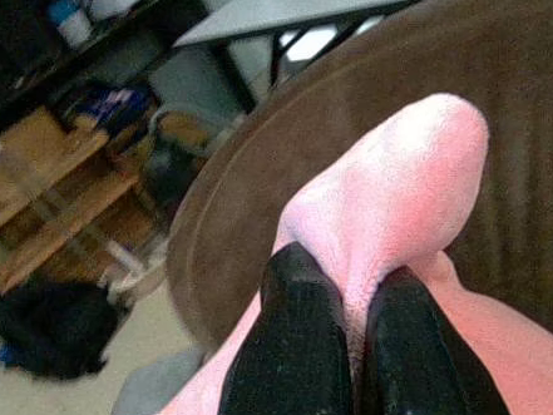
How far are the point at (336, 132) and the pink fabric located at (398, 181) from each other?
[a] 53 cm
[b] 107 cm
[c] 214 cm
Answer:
[a] 53 cm
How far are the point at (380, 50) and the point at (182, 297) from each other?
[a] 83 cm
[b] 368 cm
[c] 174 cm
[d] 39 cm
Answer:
[d] 39 cm
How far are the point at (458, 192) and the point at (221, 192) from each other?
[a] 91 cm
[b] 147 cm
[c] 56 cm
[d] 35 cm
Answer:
[c] 56 cm
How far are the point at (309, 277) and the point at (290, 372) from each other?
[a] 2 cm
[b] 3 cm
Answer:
[a] 2 cm
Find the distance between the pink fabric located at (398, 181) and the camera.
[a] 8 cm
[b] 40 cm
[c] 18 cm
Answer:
[a] 8 cm
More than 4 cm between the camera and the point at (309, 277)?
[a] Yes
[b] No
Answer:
[a] Yes
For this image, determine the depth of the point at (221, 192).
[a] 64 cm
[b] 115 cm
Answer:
[a] 64 cm
